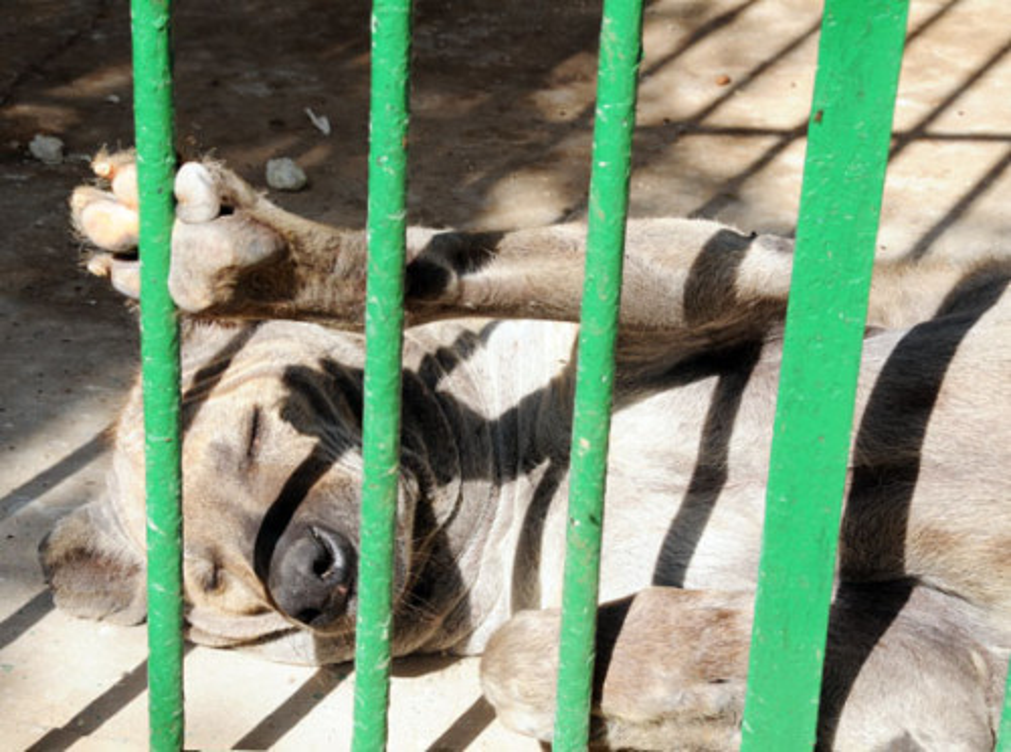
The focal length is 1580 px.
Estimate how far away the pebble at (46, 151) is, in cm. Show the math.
Edge pixels: (28, 148), (63, 148)
Physical size ~ 12.4 cm
Size in the image = 63 - 28 = 35 px
Distance from the camera = focal length * physical size / size in the image = 1580 * 12.4 / 35 = 559.8 cm
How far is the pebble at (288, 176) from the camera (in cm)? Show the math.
Edge pixels: (265, 175), (307, 175)
Physical size ~ 14.5 cm
Size in the image = 307 - 265 = 42 px
Distance from the camera = focal length * physical size / size in the image = 1580 * 14.5 / 42 = 545.5 cm
